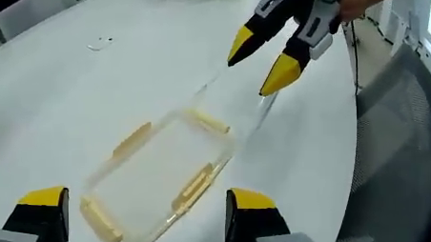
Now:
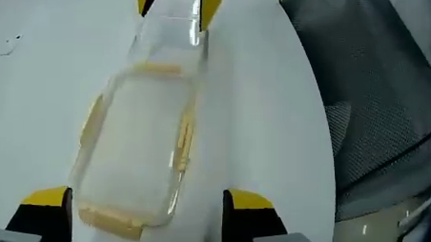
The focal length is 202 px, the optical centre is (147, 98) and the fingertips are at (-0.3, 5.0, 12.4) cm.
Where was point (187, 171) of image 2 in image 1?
[183, 217]
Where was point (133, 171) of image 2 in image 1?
[141, 193]
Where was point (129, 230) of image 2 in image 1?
[109, 234]
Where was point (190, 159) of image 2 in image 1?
[191, 209]
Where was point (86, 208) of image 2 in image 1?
[88, 201]
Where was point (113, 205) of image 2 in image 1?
[110, 211]
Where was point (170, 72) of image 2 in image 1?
[217, 128]
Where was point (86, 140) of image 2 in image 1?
[119, 153]
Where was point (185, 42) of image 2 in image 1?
[248, 107]
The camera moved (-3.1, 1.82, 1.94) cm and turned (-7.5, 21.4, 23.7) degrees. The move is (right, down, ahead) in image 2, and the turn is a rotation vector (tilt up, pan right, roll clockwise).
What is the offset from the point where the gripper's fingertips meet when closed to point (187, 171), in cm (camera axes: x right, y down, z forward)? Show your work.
Same point in image 1: (183, 217)
Lens distortion: too large to triangulate
Depth by eye ≈ 18.5 cm
Right of the camera ≈ 3.9 cm
Down from the camera ≈ 7.2 cm
Offset = (right, down, depth) - fingertips = (3.9, 7.2, 18.5) - (-0.3, 5.0, 12.4) = (4.2, 2.2, 6.1) cm
Would closing now pinch that exact spot? no
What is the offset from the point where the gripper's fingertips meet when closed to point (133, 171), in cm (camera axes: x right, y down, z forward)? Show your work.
Same point in image 1: (141, 193)
Lens distortion: too large to triangulate
Depth by eye ≈ 19.2 cm
Right of the camera ≈ -1.5 cm
Down from the camera ≈ 7.2 cm
Offset = (right, down, depth) - fingertips = (-1.5, 7.2, 19.2) - (-0.3, 5.0, 12.4) = (-1.2, 2.2, 6.8) cm
Would closing now pinch that exact spot? no
